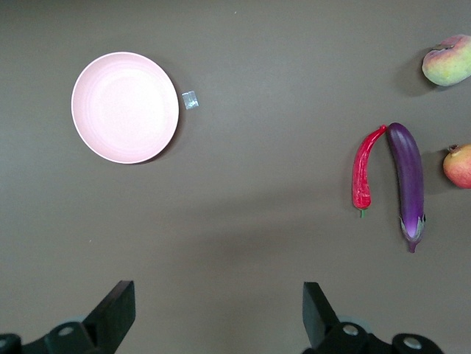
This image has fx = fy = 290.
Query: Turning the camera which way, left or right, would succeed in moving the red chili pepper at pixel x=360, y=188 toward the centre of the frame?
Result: right
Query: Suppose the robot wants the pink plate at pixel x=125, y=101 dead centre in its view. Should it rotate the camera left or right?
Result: left
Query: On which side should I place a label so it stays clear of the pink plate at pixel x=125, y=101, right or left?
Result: right
